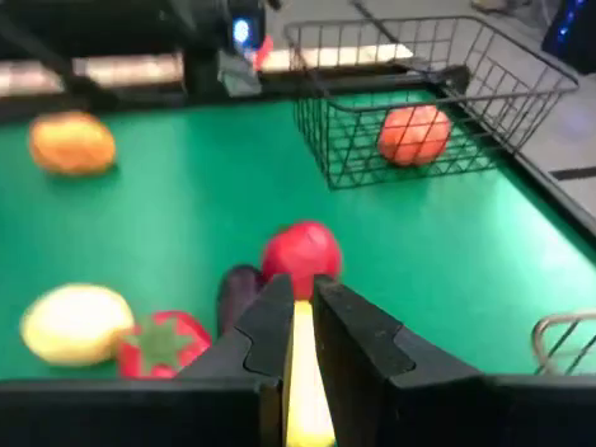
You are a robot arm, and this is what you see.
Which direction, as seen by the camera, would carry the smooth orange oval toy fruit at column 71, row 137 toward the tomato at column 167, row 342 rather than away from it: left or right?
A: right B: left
A
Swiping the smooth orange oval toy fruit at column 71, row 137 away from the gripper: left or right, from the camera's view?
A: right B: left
B
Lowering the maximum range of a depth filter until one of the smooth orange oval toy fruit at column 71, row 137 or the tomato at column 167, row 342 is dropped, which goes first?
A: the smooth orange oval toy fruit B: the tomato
A
